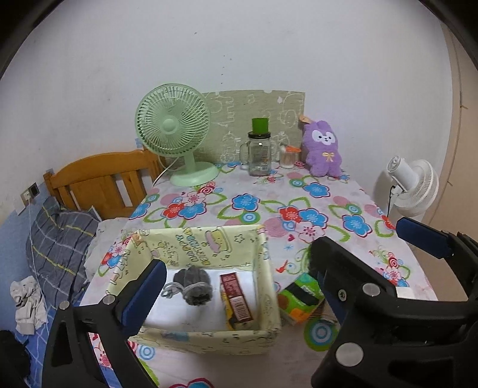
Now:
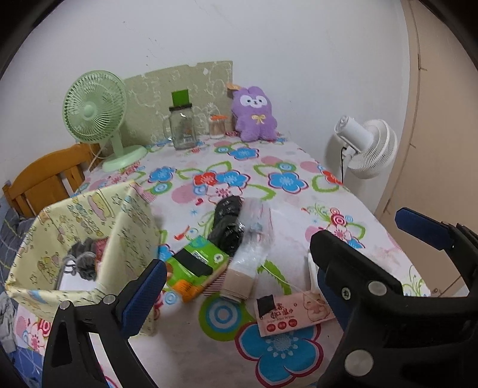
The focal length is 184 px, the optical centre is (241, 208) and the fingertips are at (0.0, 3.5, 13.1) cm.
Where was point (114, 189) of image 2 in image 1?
[237, 229]
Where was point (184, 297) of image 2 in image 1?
[298, 321]
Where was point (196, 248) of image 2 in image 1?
[304, 283]
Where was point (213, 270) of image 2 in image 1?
[319, 301]
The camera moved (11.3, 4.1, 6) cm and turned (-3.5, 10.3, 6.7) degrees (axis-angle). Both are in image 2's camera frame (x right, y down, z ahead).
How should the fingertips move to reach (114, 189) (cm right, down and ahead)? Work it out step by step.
Match in image 1: (237, 229)
Lens distortion: too large to triangulate
Estimated depth ≈ 18.9 cm
Right of the camera ≈ -15.8 cm
Down from the camera ≈ -2.4 cm
From the fingertips = (right, down, depth) − fingertips = (-15.8, -2.4, 18.9) − (0.0, 3.5, 13.1) = (-15.8, -5.9, 5.8) cm
Would closing now pinch that exact spot? no
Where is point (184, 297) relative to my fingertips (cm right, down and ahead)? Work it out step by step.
Match in image 1: (298, 321)
Lens distortion: too large to triangulate
Estimated depth ≈ 16.5 cm
Right of the camera ≈ -5.8 cm
Down from the camera ≈ 9.0 cm
From the fingertips = (right, down, depth) − fingertips = (-5.8, 9.0, 16.5) − (0.0, 3.5, 13.1) = (-5.8, 5.5, 3.4) cm
Would closing now pinch that exact spot? no
